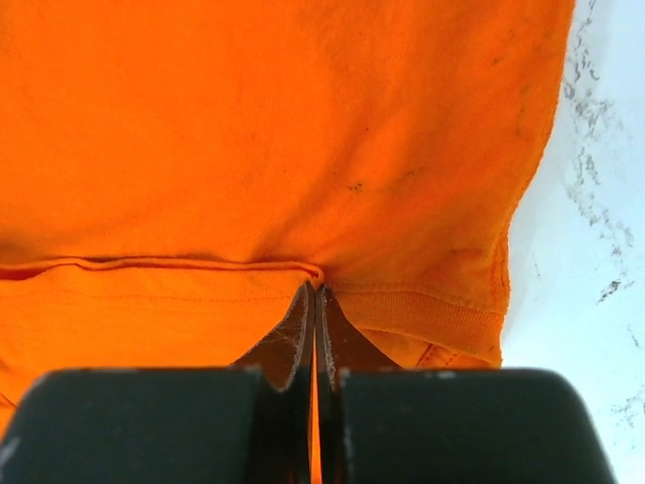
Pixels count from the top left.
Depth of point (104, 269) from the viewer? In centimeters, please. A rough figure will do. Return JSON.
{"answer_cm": 16}
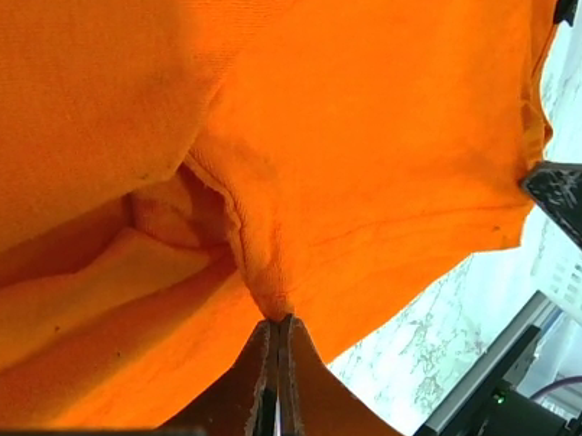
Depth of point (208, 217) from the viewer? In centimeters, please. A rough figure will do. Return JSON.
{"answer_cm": 13}
